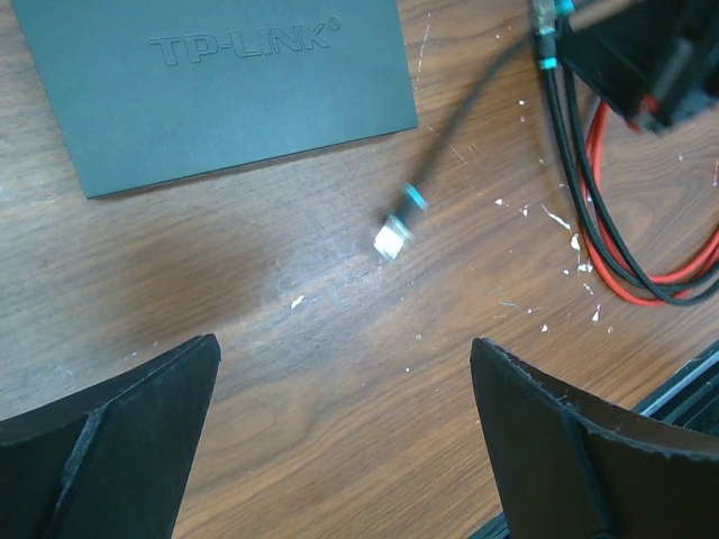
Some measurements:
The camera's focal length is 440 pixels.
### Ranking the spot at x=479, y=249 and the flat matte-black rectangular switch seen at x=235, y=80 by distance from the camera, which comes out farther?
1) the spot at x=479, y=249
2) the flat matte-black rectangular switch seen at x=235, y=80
1) the spot at x=479, y=249

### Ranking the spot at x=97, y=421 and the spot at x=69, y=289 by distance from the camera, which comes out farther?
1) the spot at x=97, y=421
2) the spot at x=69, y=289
2) the spot at x=69, y=289

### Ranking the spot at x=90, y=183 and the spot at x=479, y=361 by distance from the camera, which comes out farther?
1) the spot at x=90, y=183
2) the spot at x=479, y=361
1) the spot at x=90, y=183

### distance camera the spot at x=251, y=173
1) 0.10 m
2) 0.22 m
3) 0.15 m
2) 0.22 m

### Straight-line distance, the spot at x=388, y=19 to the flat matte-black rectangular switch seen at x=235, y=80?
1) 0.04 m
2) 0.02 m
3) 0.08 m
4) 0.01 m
3) 0.08 m

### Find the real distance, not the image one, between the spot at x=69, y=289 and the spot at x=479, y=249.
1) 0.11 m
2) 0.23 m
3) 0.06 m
2) 0.23 m

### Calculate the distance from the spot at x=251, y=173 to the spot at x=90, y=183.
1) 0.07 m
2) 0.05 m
1) 0.07 m

